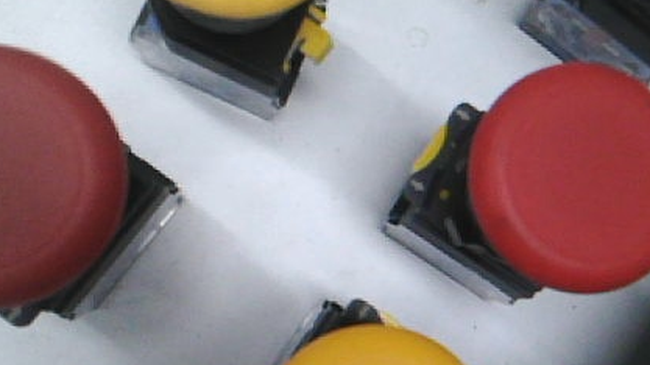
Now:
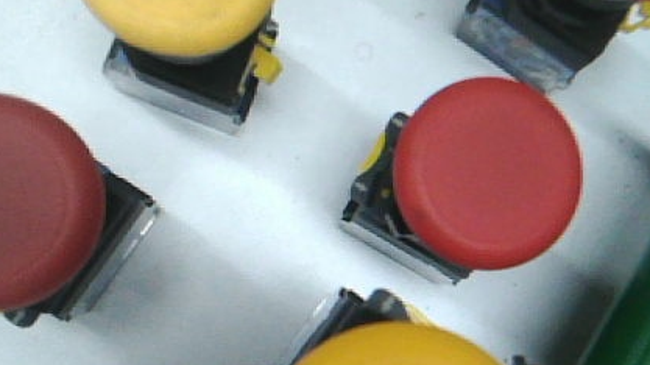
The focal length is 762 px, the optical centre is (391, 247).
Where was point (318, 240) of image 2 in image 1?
[356, 245]
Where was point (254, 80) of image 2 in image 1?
[300, 57]
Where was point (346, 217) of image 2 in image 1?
[393, 219]
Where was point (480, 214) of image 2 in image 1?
[570, 223]
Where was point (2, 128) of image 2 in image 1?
[11, 86]
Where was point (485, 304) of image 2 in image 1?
[541, 328]
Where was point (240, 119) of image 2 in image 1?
[280, 102]
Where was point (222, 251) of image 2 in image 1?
[248, 250]
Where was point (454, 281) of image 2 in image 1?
[512, 300]
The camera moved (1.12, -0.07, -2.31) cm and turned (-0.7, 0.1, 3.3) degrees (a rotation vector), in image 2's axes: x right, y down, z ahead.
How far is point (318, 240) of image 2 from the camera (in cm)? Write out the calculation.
Same point in image 1: (356, 245)
Lens distortion: small
Corrected for the turn = (356, 245) rotated by (0.7, -0.1, -3.3) degrees = (354, 238)
Parallax in x = 354 - 318 = 36 px
Pixels from centre = 354 - 391 = -37 px
Depth = (focal length * move right - pixels from centre * move ahead) / parallax = (762 * 1.12 - (-37) * (-2.31)) / 36 = (853.44 - 85.47) / 36 = 767.97 / 36 = 21.3 cm
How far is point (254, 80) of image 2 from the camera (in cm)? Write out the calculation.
Same point in image 1: (300, 57)
Lens distortion: small
Corrected for the turn = (300, 57) rotated by (0.7, -0.1, -3.3) degrees = (287, 53)
Parallax in x = 287 - 254 = 33 px
Pixels from centre = 287 - 391 = -104 px
Depth = (focal length * move right - pixels from centre * move ahead) / parallax = (762 * 1.12 - (-104) * (-2.31)) / 33 = (853.44 - 240.24) / 33 = 613.2 / 33 = 18.6 cm
